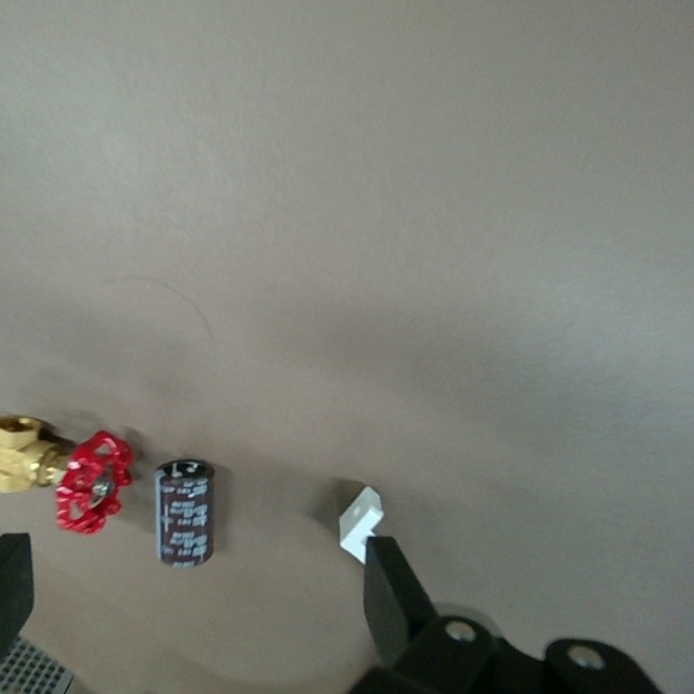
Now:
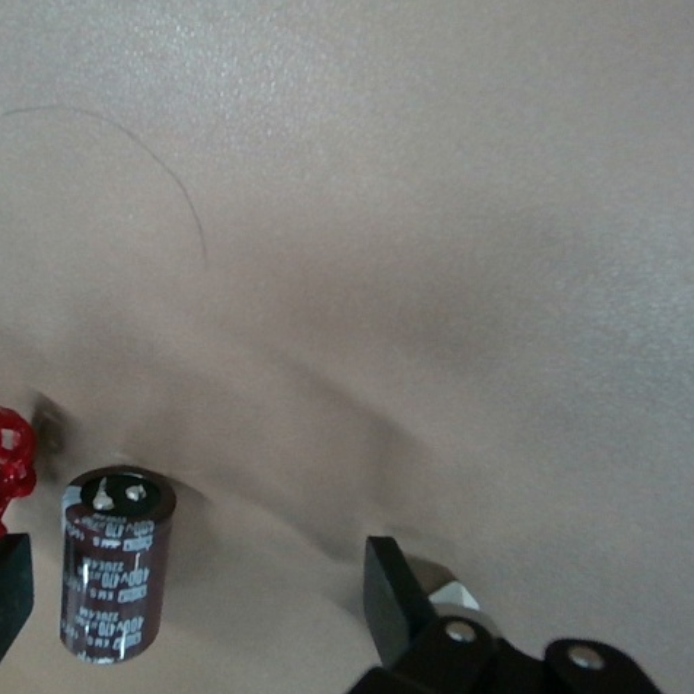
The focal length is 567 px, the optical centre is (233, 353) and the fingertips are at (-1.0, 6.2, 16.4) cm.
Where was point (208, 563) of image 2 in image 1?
[236, 506]
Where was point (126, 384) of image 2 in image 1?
[176, 413]
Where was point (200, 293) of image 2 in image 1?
[211, 358]
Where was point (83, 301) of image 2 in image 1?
[148, 372]
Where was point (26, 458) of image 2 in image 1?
[129, 462]
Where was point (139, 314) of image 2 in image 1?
[179, 374]
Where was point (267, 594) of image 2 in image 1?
[271, 518]
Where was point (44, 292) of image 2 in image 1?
[126, 370]
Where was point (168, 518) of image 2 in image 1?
[212, 477]
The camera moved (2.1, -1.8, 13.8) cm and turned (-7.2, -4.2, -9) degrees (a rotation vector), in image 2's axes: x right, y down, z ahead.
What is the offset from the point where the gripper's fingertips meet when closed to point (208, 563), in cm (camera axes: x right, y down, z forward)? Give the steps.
In image 1: (236, 506)
Lens distortion: small
With the camera's turn undone = (236, 506) rotated by (7.2, 4.2, 9) degrees = (259, 434)
Shift in y = 434 - 563 = -129 px
Pixels from centre = 434 - 353 = 81 px
Depth = (focal length * move down - pixels from centre * move ahead) / shift = (567 * (-1.8) - 81 * 13.8) / (-129) = (-1020.6 - 1117.8) / (-129) = -2138.4 / (-129) = 16.6 cm
Right of the camera = (x - centre x) * depth / focal length = (208 - 233) * 16.6 / 567 = -0.7 cm
Down from the camera = (y - centre y) * depth / focal length = (563 - 353) * 16.6 / 567 = 6.1 cm
Offset = (right, down, depth) - fingertips = (-0.7, 6.1, 16.6) - (-1.0, 6.2, 16.4) = (0.3, -0.1, 0.2) cm
Between the fingers? yes
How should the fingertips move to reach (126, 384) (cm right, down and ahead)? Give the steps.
In image 1: (176, 413)
Lens distortion: small
With the camera's turn undone = (176, 413) rotated by (7.2, 4.2, 9) degrees = (215, 335)
Shift in x = 215 - 126 = 89 px
Pixels from centre = 215 - 233 = -18 px
Depth = (focal length * move right - pixels from centre * move ahead) / shift = (567 * 2.1 - (-18) * 13.8) / 89 = (1190.7 - (-248.4)) / 89 = 1439.1 / 89 = 16.2 cm
Right of the camera = (x - centre x) * depth / focal length = (126 - 233) * 16.2 / 567 = -3.1 cm
Down from the camera = (y - centre y) * depth / focal length = (384 - 353) * 16.2 / 567 = 0.9 cm
Offset = (right, down, depth) - fingertips = (-3.1, 0.9, 16.2) - (-1.0, 6.2, 16.4) = (-2.1, -5.3, -0.2) cm
Between the fingers? no
